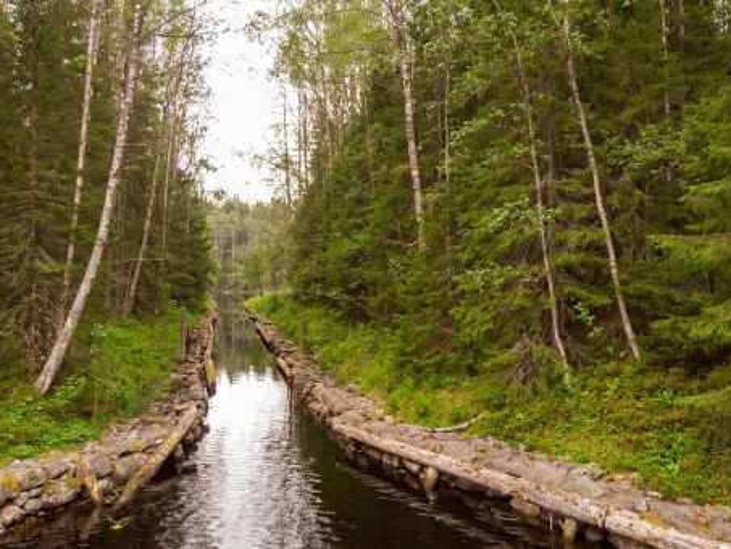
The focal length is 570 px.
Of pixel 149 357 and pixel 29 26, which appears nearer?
pixel 29 26

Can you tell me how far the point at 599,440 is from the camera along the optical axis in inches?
431

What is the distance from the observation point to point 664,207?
512 inches

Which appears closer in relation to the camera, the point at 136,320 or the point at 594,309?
the point at 594,309

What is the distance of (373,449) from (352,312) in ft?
42.6

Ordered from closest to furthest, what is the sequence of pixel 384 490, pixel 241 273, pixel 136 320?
1. pixel 384 490
2. pixel 136 320
3. pixel 241 273

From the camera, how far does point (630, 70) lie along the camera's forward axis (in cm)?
1343

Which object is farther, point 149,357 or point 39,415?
point 149,357

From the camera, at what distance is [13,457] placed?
11775mm

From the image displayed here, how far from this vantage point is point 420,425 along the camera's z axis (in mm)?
14829

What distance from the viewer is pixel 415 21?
811 inches

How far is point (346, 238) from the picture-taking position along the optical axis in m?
28.0

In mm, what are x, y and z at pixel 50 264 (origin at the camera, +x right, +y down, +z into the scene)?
(-8021, -268, 15002)

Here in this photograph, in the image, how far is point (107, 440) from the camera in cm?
1374

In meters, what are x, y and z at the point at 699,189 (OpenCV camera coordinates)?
(5.22, -1.32, 8.66)

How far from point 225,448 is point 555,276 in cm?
1026

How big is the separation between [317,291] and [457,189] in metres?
14.3

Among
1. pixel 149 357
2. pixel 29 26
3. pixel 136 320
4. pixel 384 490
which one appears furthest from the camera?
pixel 136 320

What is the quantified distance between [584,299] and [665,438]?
4.14m

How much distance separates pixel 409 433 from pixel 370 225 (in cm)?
1160

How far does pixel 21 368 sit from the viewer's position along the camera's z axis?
14661 mm

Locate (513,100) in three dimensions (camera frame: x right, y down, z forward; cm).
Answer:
(415, -484, 1572)

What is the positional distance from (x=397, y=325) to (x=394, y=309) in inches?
69.4
